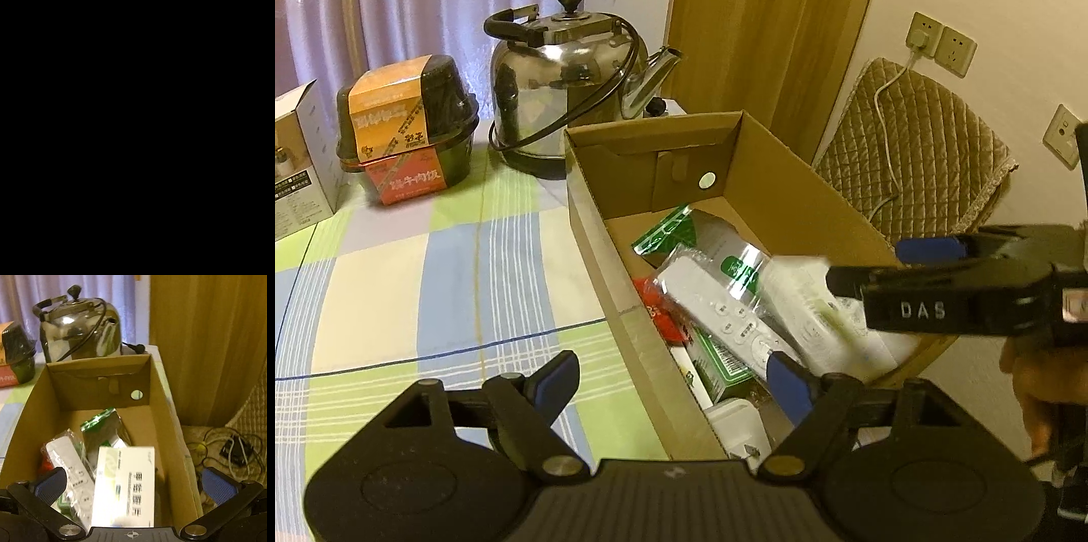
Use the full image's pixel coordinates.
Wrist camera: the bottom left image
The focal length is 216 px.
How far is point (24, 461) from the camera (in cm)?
27.7
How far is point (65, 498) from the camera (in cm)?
26.4
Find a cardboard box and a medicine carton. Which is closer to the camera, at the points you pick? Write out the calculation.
Cardboard box: pixel (101, 378), depth ~ 42.3 cm
Medicine carton: pixel (125, 482), depth ~ 24.5 cm
Depths: 24.5 < 42.3
Closer: medicine carton
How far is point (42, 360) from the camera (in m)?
0.658
